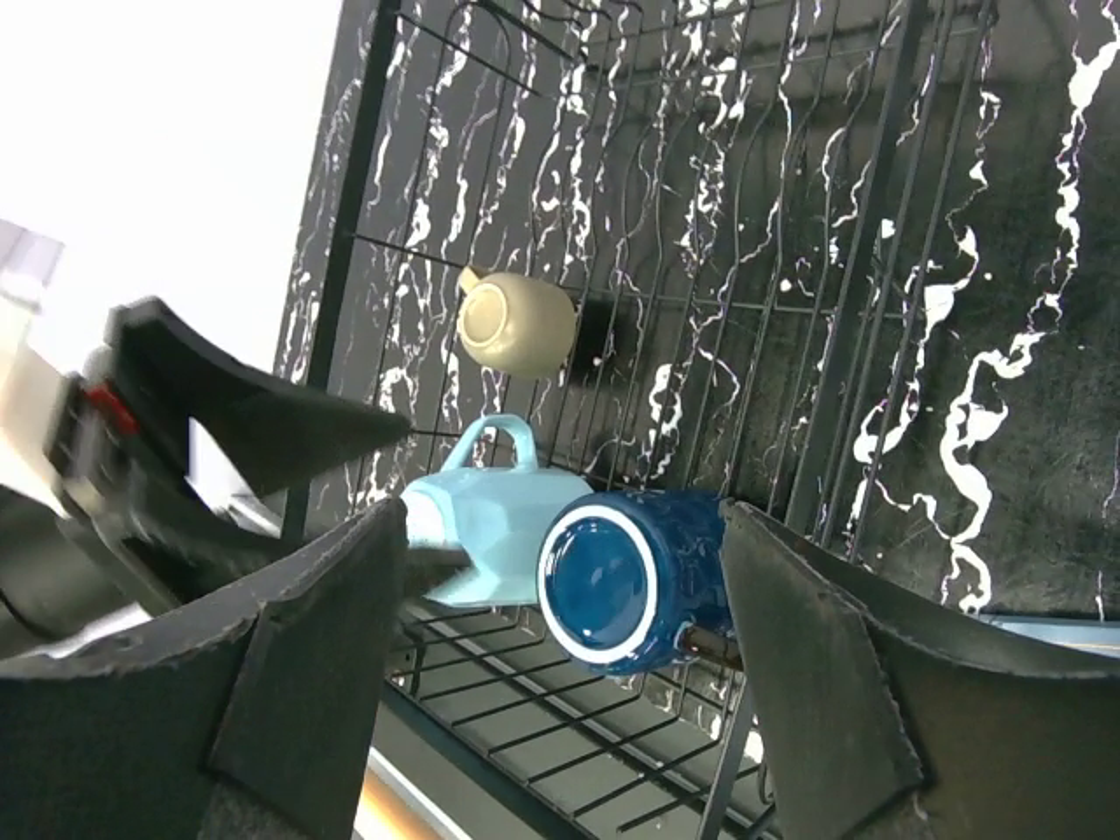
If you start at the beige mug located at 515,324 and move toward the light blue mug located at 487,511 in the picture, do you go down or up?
Down
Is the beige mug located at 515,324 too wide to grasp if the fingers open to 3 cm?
Yes
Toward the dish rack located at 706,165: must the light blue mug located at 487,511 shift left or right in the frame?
Right
